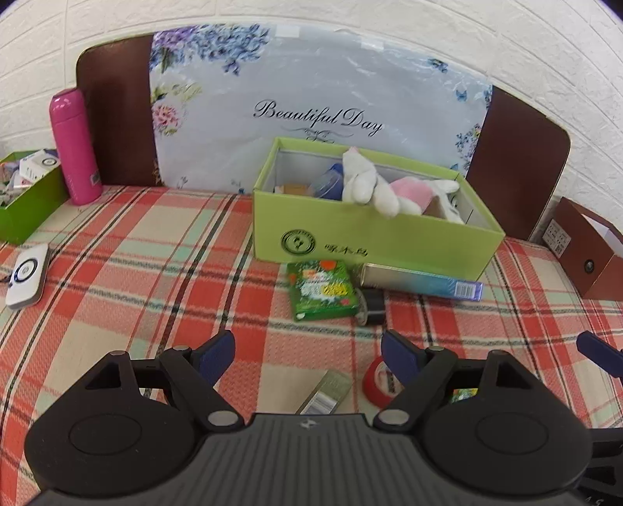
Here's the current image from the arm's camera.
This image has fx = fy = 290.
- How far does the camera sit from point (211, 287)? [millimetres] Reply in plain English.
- From the lens, point (211, 287) is about 282 millimetres away.
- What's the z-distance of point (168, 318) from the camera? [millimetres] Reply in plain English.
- The image puts point (168, 318) at a depth of 249 millimetres.
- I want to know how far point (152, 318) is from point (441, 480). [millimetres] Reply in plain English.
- Taking depth into account, point (152, 318) and point (441, 480) are 269 millimetres apart.
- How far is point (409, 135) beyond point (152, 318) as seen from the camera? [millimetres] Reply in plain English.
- Point (409, 135) sits deeper in the scene than point (152, 318), by 113 millimetres.
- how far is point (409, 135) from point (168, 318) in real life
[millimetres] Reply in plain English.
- The segment joining point (168, 318) and point (409, 135) has a length of 374 millimetres.
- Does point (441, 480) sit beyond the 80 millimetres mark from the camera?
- No
